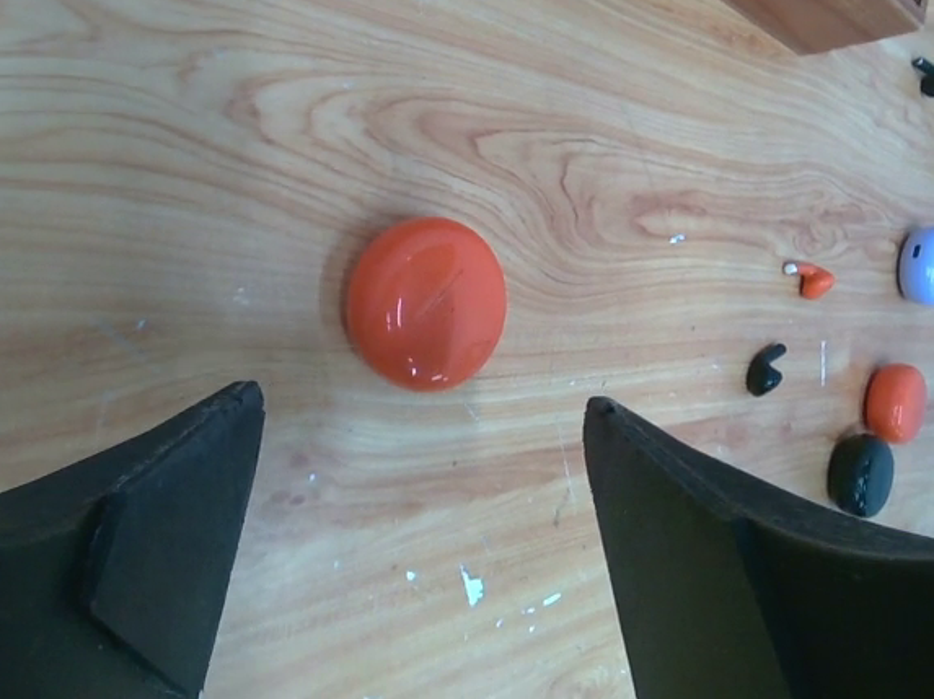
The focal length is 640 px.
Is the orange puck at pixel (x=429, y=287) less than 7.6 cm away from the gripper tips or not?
Yes.
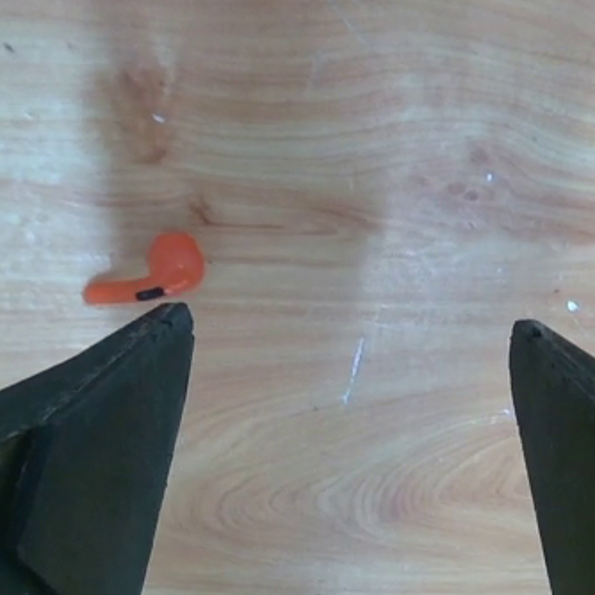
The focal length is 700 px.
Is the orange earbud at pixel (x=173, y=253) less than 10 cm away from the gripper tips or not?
Yes.
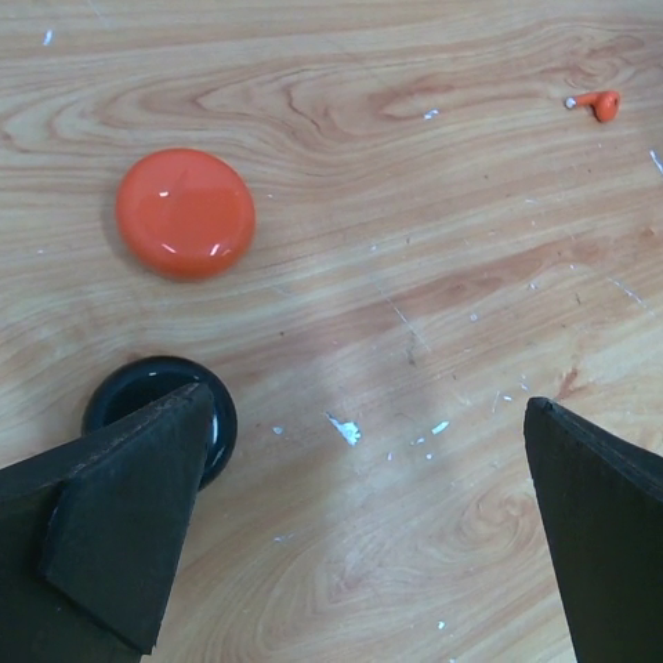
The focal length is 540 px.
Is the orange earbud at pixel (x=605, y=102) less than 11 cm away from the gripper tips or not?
No.
